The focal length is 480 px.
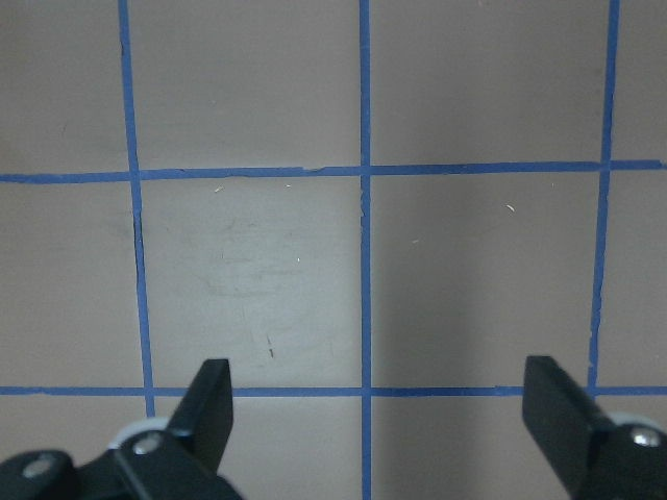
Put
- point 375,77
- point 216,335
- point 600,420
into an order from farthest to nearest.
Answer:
point 216,335, point 375,77, point 600,420

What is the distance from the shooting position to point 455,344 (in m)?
0.50

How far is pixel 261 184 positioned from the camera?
495 mm

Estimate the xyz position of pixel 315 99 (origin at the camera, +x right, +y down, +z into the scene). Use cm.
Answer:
(-2.3, -15.0, 48.3)

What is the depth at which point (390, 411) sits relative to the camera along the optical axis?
0.51 meters

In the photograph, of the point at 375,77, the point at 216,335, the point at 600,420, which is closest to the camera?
the point at 600,420

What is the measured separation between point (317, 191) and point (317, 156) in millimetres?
35

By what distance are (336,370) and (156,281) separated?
21.0cm

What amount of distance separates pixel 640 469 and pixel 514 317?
42.6 cm

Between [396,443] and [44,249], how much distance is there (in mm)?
425

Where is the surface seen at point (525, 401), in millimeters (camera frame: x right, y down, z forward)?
(54, 44, 139)

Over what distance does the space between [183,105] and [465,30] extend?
290 mm

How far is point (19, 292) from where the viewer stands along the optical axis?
1.676ft

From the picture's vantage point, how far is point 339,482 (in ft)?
1.70

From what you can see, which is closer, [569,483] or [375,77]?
[569,483]

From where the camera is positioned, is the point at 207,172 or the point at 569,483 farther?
the point at 207,172

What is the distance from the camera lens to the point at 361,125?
485 millimetres

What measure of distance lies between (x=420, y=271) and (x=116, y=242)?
1.046ft

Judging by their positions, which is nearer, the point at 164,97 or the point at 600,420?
the point at 600,420

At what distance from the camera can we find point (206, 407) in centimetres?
11.6

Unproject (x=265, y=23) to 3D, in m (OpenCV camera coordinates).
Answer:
(-0.072, -0.223, 0.476)

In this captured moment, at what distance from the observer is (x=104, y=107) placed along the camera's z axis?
0.49 metres

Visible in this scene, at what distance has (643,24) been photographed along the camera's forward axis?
47.8 cm
